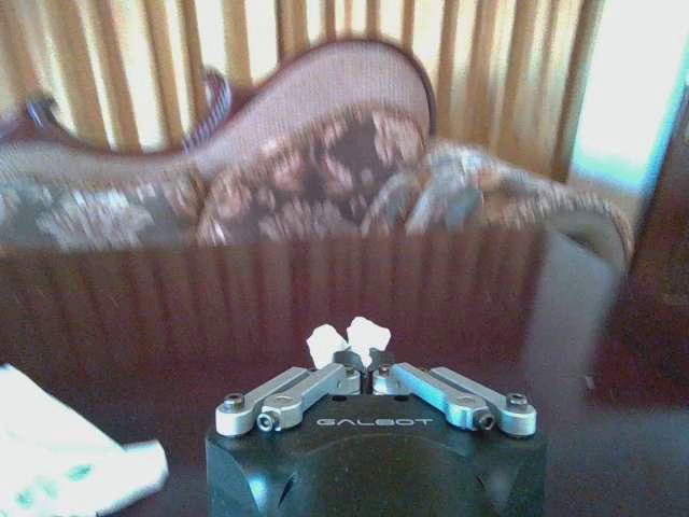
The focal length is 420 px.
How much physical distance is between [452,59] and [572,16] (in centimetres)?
61.5

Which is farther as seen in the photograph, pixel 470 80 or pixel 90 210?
pixel 470 80

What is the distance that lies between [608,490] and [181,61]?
2129mm

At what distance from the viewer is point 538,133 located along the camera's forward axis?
227.0cm

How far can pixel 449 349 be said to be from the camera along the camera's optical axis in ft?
0.930

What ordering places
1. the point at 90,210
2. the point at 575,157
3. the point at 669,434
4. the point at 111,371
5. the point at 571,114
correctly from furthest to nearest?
the point at 571,114 → the point at 575,157 → the point at 90,210 → the point at 111,371 → the point at 669,434

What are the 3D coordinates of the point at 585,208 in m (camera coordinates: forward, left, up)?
(0.855, -0.502, 0.107)

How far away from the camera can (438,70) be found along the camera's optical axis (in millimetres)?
2081

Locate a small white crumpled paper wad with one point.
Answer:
(366, 338)

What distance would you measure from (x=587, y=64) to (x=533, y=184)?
5.372 ft

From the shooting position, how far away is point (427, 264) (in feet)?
1.308

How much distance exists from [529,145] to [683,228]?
983 millimetres

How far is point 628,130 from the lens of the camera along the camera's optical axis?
61.83 inches

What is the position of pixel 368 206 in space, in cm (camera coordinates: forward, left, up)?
(135.1, -9.3, 17.4)

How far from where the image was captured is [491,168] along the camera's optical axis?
3.736 ft

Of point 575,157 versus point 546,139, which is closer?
point 575,157

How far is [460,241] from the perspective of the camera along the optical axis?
44.9cm

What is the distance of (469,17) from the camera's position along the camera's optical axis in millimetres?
2007
